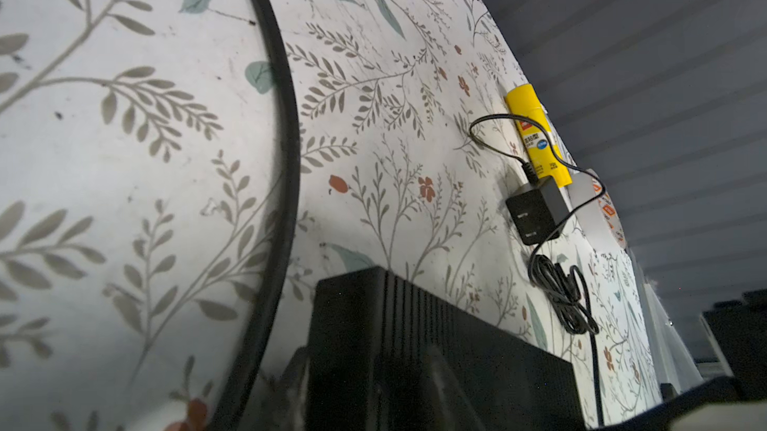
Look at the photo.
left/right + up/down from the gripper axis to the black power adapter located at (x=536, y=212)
123 mm to the right; 50 mm down
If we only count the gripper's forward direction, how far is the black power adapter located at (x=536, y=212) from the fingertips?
145 mm
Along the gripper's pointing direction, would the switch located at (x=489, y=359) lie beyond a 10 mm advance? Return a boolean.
true
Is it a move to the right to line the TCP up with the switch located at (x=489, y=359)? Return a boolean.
true
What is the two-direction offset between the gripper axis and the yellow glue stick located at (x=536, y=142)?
164 mm to the right; 41 mm down
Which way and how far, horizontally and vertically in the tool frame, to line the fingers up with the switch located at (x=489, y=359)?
46 mm to the right; 29 mm down
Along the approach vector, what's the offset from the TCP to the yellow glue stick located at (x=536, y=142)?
242 mm
